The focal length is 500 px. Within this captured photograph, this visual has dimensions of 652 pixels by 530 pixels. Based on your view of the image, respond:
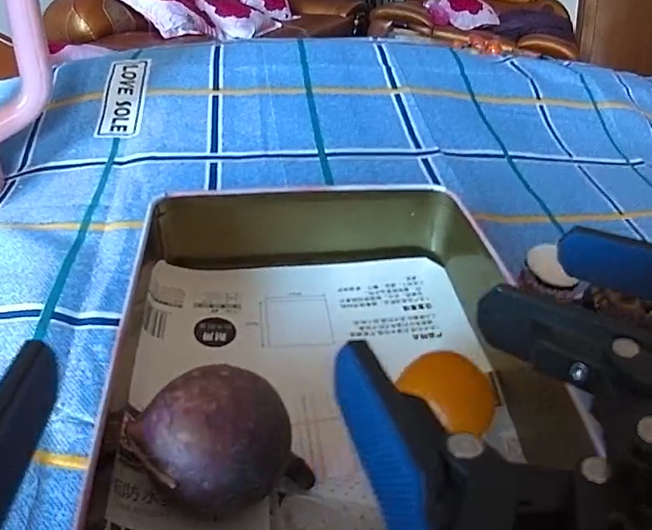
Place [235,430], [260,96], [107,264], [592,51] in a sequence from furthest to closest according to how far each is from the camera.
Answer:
1. [592,51]
2. [260,96]
3. [107,264]
4. [235,430]

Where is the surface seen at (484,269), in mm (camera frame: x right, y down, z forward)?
(71, 3, 212)

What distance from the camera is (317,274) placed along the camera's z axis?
25.5 centimetres

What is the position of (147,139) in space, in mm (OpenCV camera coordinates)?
(-132, -95, 344)

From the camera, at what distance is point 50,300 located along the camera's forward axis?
21.5 centimetres

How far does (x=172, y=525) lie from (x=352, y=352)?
3.43 inches

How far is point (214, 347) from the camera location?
209 mm

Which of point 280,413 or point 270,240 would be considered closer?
point 280,413

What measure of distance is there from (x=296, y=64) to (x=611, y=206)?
298 mm

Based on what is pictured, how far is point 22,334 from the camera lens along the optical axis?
0.195 m

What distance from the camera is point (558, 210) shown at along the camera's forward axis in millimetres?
333

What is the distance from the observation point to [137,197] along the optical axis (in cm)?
30.0

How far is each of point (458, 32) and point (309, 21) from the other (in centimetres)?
99.2

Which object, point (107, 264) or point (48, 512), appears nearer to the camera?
point (48, 512)

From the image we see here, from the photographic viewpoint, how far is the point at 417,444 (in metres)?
0.088

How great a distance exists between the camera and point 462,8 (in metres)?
3.024

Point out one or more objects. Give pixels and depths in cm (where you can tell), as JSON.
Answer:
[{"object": "paper-lined metal tin", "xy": [161, 228]}, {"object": "blue checked tablecloth", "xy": [370, 123], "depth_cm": 38.3}, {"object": "dull purple passion fruit", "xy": [217, 441], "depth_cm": 12.4}]

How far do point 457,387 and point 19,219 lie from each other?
27.3 centimetres
